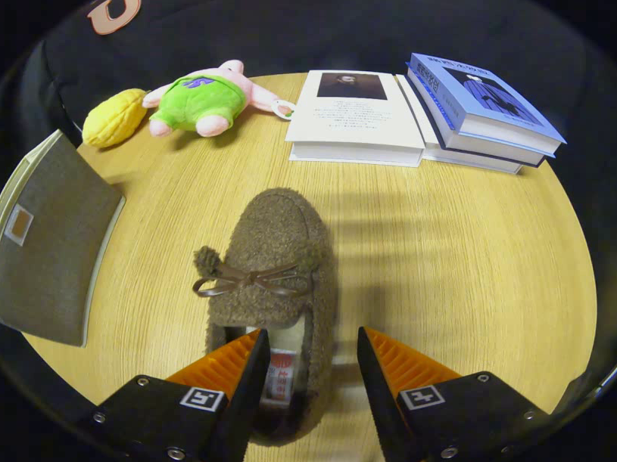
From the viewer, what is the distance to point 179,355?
0.643 ft

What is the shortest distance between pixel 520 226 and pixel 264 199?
0.298 meters

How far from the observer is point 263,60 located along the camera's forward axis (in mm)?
479

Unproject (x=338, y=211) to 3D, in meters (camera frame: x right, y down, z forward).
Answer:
(0.032, -0.024, 0.261)

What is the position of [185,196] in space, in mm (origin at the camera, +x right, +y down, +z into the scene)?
(-163, -52, 297)

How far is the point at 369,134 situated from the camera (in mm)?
270

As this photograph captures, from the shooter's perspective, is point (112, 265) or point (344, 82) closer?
point (112, 265)

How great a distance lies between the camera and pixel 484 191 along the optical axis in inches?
10.00

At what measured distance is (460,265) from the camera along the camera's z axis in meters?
0.214

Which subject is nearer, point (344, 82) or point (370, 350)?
point (370, 350)

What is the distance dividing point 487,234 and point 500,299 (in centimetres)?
8.4

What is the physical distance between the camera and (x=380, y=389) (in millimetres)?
81

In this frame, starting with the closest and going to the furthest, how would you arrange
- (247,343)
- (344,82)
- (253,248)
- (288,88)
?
(247,343) → (253,248) → (344,82) → (288,88)

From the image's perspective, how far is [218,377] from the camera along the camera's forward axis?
3.40 inches

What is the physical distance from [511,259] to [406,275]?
134 mm

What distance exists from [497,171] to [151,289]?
477 millimetres

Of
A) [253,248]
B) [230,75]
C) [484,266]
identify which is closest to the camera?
[253,248]

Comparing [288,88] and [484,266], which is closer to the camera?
[484,266]

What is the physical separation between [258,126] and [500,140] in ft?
1.145

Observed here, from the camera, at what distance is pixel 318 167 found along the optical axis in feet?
0.967

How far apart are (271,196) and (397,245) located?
0.132 meters

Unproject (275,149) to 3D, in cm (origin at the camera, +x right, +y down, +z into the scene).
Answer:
(-4.5, -12.8, 32.1)

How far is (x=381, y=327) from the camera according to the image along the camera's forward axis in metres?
0.198
